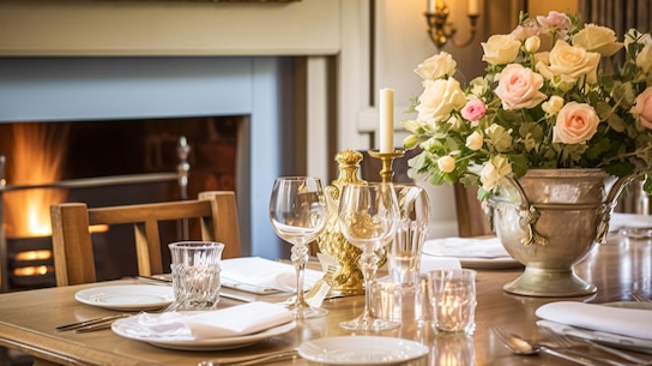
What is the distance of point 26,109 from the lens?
152 inches

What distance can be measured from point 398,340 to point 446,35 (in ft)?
10.4

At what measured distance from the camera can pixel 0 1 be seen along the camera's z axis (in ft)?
12.0

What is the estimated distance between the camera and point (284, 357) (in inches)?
65.6

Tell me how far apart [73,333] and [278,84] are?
8.62 feet

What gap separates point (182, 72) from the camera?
4.17 metres

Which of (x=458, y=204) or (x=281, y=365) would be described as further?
(x=458, y=204)

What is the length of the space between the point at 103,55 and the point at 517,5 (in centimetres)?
183

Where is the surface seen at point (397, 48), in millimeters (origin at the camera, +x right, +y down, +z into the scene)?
(268, -505, 4595)

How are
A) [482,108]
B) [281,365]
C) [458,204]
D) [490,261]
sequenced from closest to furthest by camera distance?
1. [281,365]
2. [482,108]
3. [490,261]
4. [458,204]

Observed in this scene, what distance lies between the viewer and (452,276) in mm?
1819

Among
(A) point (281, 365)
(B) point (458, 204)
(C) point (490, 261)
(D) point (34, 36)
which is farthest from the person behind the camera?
(D) point (34, 36)

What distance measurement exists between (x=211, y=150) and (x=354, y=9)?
28.6 inches

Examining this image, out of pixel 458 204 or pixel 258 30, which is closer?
pixel 458 204

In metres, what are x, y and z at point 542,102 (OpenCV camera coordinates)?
(0.38, -0.14, 2.16)

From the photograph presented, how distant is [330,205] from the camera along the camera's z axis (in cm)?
218

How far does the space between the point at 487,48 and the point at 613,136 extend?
270 mm

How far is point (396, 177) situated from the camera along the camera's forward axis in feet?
10.9

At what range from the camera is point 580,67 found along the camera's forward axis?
210 centimetres

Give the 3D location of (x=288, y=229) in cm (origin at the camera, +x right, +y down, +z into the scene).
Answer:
(-6, 8, 205)

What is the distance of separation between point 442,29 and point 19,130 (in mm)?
1653

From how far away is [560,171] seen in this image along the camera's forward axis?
2.12 meters

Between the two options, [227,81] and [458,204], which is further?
[227,81]
